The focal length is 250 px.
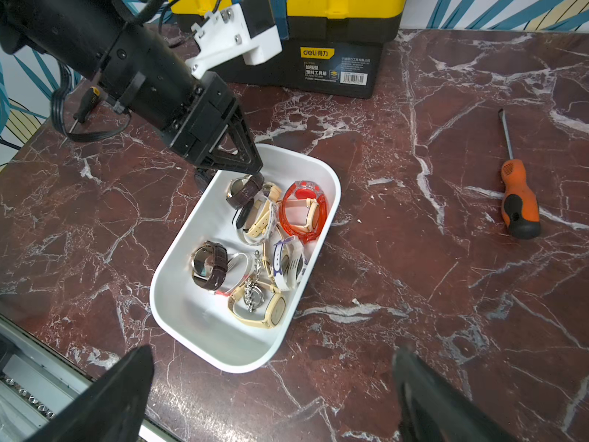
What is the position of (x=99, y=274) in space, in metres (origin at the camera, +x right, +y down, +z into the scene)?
(-0.300, 0.077, 0.351)

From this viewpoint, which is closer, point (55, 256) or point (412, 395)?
point (412, 395)

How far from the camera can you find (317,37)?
361 millimetres

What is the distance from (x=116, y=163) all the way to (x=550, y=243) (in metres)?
0.66

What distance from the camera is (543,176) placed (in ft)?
1.17

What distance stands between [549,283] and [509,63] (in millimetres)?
342

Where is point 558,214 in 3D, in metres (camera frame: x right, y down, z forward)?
(0.311, -0.008, 0.334)

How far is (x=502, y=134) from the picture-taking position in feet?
1.27

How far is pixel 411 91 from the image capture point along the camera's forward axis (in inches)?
17.33

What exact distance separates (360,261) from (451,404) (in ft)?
0.85

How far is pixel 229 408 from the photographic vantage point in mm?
273

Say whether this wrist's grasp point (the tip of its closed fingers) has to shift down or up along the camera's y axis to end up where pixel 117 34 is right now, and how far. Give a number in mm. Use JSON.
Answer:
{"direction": "up", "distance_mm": 167}

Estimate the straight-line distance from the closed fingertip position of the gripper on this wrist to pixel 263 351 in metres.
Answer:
0.20

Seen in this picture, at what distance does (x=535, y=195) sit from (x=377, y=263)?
18.9 cm

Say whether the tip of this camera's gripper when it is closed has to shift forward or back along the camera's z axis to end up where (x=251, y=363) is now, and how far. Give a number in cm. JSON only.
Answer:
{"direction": "forward", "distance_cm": 13.6}

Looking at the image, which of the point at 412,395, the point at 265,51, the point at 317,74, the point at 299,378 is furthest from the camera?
the point at 317,74

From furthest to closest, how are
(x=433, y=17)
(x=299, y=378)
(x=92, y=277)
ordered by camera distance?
(x=433, y=17) > (x=92, y=277) > (x=299, y=378)

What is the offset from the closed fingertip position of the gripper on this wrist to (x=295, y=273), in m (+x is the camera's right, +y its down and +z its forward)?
(0.010, 0.008, 0.203)

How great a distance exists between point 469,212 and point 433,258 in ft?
0.26

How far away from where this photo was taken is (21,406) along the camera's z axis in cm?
28.2

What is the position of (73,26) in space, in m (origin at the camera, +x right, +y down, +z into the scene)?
(-0.138, -0.113, 0.138)

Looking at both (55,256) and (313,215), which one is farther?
(55,256)

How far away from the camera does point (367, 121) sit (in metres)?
0.42

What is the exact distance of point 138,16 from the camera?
6.42 inches

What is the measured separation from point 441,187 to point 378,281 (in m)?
0.15

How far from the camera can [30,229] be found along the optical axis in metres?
0.40

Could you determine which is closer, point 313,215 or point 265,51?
point 265,51
